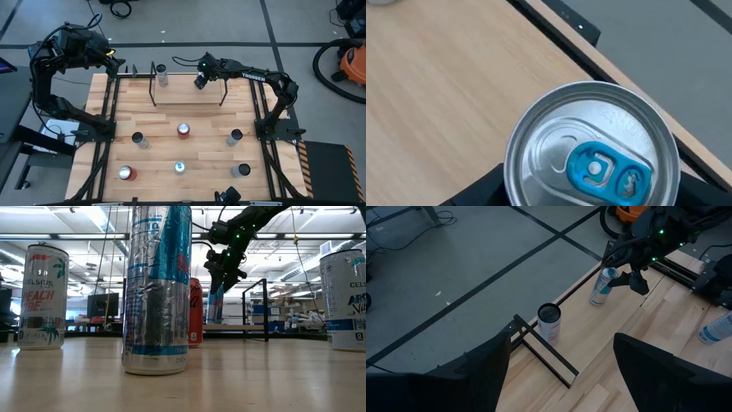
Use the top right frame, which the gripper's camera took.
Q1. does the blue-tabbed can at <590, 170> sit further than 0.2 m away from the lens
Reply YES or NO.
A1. NO

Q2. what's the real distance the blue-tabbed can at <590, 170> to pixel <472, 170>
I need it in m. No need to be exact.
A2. ~0.15 m

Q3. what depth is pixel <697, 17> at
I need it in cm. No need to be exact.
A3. ~133 cm

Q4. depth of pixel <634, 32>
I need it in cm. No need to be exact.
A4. ~128 cm

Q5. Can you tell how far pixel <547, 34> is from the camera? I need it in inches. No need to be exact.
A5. ~11 in

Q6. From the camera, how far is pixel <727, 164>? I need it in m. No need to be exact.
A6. ~1.12 m

